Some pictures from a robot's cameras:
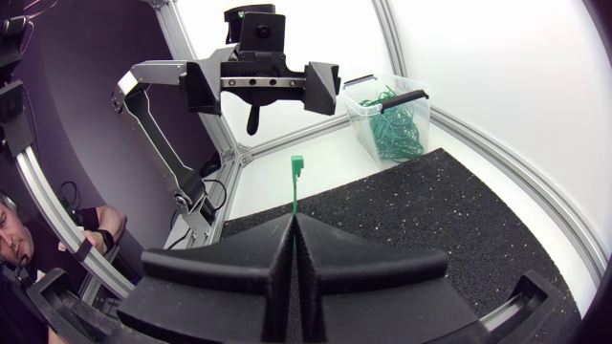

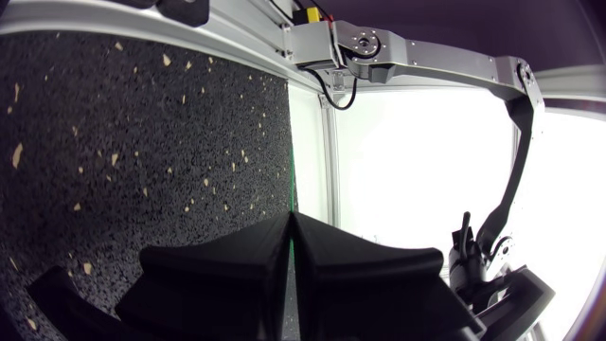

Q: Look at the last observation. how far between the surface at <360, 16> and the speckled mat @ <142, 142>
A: Approximately 218.6 centimeters.
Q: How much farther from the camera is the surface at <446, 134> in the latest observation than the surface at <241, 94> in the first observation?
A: 37.0 centimeters.
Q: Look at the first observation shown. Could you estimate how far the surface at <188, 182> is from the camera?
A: Approximately 44.8 centimeters.
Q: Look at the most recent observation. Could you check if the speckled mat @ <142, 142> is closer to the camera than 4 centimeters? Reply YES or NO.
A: NO.
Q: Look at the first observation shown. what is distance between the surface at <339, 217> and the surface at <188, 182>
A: Approximately 33.7 centimeters.
